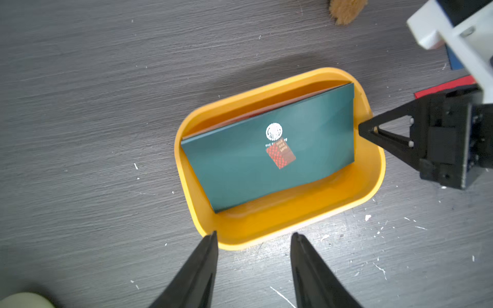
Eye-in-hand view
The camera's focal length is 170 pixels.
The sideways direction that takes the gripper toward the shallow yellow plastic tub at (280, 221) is right.
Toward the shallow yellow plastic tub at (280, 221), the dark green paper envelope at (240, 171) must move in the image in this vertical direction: down.
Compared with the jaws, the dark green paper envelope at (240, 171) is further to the left in the image.
